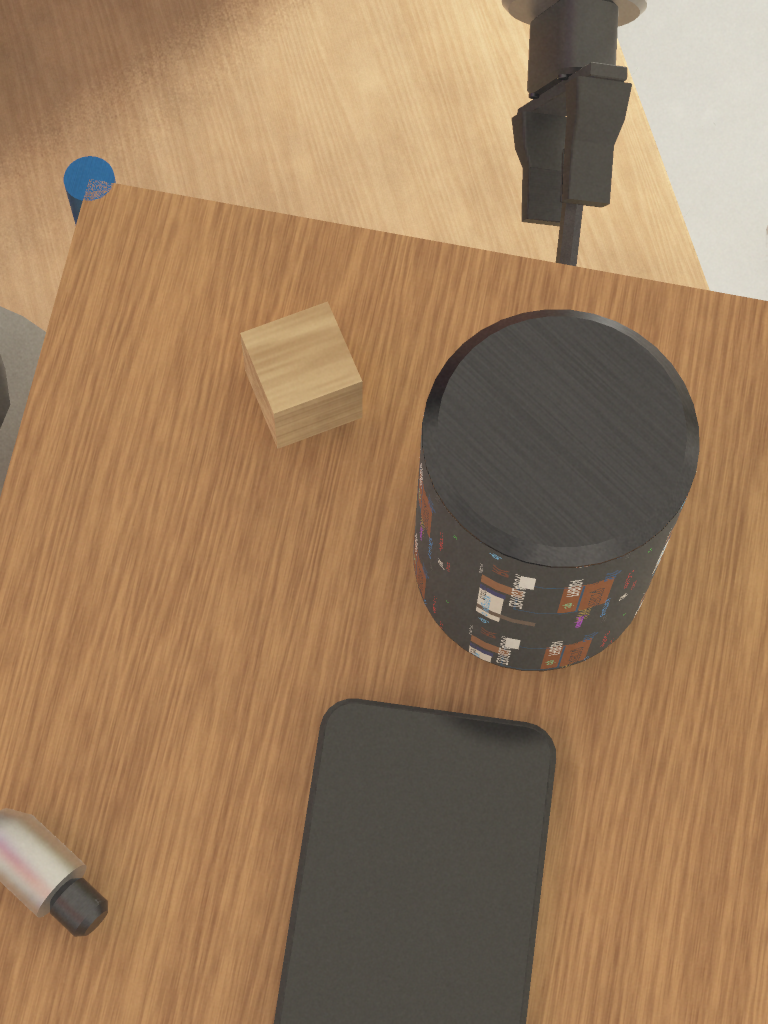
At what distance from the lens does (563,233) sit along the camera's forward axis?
35.04 inches

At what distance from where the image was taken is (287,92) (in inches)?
47.55

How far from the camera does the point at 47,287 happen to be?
1163 millimetres

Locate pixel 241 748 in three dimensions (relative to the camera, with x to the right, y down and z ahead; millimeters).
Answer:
(-43, 72, 625)

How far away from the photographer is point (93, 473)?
655 millimetres

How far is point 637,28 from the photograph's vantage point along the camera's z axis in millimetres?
2126

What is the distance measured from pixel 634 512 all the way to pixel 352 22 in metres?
0.754

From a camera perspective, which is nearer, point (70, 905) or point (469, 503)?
point (469, 503)

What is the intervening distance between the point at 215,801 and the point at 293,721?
0.111ft

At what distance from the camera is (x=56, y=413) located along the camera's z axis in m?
0.662

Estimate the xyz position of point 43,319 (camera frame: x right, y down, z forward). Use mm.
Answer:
(-192, -109, 1156)

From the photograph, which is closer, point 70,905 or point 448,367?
point 448,367

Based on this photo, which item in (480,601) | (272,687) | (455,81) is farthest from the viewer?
(455,81)

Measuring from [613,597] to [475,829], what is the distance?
0.087 meters

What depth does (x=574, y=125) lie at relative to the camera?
2.849 feet

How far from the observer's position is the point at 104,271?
0.679 metres

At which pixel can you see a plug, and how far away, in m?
(47, 874), 0.591 m

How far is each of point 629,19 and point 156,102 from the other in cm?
37.9
